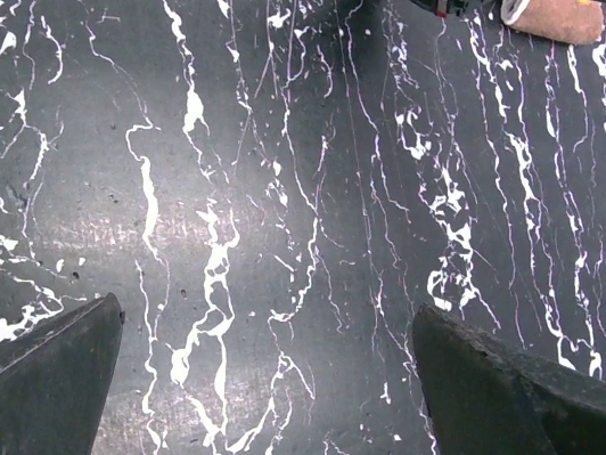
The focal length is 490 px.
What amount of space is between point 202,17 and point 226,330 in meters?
0.208

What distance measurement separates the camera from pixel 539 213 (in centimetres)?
48.2

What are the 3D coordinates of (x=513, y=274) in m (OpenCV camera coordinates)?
(0.188, 0.042, 0.453)

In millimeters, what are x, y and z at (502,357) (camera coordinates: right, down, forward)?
(39, 25, 97)

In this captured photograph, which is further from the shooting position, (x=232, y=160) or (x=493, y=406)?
(x=232, y=160)

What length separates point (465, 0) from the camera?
33.3cm

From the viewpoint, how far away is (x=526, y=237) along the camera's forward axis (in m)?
0.469

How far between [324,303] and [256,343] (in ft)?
0.192

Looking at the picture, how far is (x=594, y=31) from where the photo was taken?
1.734 feet

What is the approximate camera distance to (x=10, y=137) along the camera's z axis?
10.32 inches

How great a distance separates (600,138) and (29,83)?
55.1cm

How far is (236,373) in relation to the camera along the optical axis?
1.017 ft

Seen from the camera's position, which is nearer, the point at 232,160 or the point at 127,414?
the point at 127,414

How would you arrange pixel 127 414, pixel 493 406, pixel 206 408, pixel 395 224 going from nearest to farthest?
pixel 493 406 → pixel 127 414 → pixel 206 408 → pixel 395 224

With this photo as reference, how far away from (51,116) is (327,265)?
0.662 feet

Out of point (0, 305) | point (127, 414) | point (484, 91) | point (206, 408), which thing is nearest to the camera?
point (0, 305)

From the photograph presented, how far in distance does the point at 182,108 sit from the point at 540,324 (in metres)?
0.371

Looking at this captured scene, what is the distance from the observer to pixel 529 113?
49.3 cm

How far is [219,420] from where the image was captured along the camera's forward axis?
0.301m

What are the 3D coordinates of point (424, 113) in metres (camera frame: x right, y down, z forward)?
(0.101, -0.095, 0.422)

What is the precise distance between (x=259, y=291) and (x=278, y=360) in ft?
0.159

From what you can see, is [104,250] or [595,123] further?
[595,123]

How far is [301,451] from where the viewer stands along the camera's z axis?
0.326 meters
